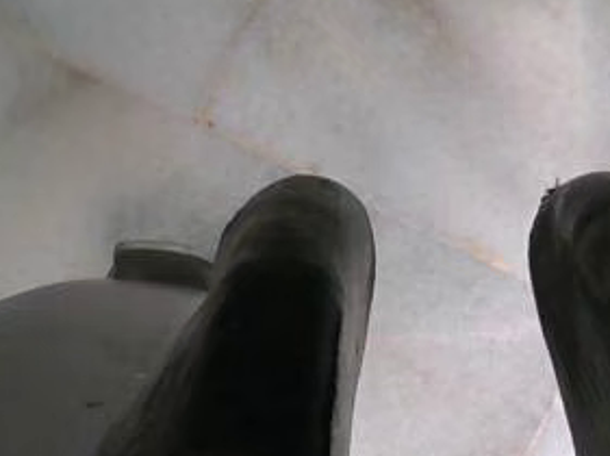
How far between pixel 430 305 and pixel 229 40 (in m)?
0.23

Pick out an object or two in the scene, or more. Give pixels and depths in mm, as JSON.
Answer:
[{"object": "floor", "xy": [606, 7], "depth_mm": 624}]

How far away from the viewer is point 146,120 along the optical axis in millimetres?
643

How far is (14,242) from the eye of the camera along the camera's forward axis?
0.65 m

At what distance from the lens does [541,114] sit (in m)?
0.63

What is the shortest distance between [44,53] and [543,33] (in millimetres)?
346

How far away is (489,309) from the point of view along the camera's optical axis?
2.080ft

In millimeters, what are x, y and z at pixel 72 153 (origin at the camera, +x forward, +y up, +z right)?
(646, 50, -158)

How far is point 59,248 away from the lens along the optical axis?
2.125ft

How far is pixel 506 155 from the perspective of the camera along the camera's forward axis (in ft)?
2.07

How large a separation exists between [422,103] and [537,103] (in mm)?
83

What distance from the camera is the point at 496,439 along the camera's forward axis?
637mm

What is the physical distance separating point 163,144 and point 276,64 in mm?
97

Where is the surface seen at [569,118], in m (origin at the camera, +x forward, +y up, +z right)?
(0.628, 0.080, 0.191)

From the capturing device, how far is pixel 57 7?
0.64m

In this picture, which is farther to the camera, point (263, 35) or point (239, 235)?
point (263, 35)

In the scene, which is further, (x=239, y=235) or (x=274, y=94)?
(x=274, y=94)
